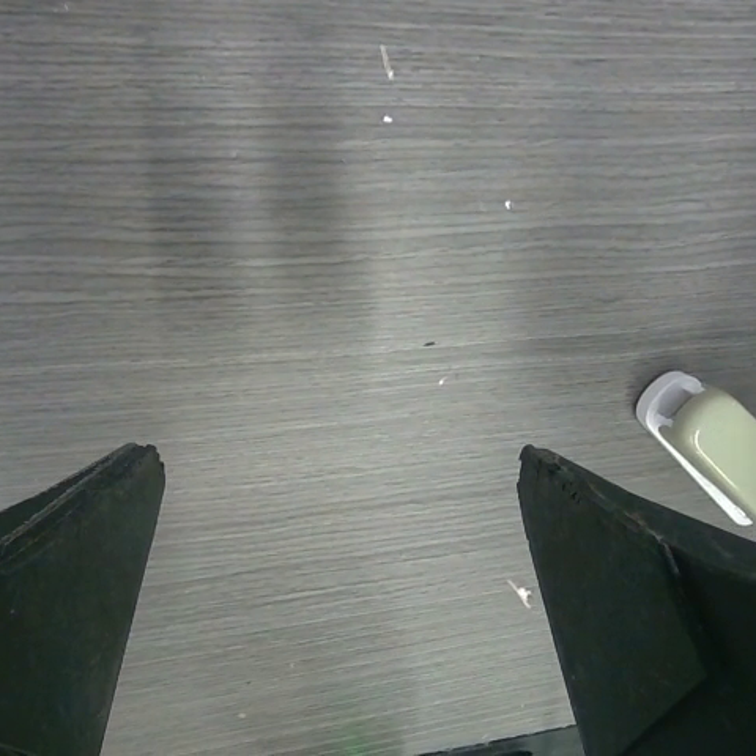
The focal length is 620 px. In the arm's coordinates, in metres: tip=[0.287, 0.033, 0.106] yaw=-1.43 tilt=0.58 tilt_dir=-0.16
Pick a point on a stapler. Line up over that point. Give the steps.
Stapler: at (752, 473)
Where the gripper would land: (293, 352)
Offset right in the picture: about 0.178 m
Offset up in the picture: about -0.048 m
Picture right, in the arm's axes = (cos(yaw), sin(yaw)) = (cos(-1.43), sin(-1.43)) = (0.140, -0.990)
Picture up, in the arm's axes = (-sin(yaw), cos(yaw)) = (0.990, 0.140)
Move = offset right * picture right + offset up * picture up = 0.178 * (0.140, -0.990) + (-0.048) * (0.990, 0.140) = (-0.023, -0.183) m
Target = tip + move = (0.287, 0.033) + (-0.023, -0.183) = (0.264, -0.150) m
Distance to move = sqrt((-0.023)^2 + (-0.183)^2) = 0.184 m
Lined up before the move (within 0.02 m)? 0.184 >= 0.02, so no
